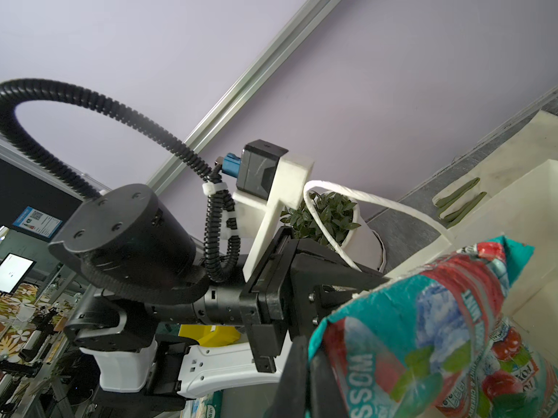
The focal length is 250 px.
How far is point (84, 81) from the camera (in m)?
0.395
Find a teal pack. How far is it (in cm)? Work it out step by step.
Location: (405, 338)
Edge pixels: (405, 275), (463, 374)
Size in the image = sqrt((463 - 405)^2 + (374 - 275)^2) = 115 px
Actual size: about 4.4 cm
Distance = focal length * actual size / size in the image = 250 * 4.4 / 115 = 9.6 cm
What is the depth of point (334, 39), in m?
0.394
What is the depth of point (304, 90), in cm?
43.6
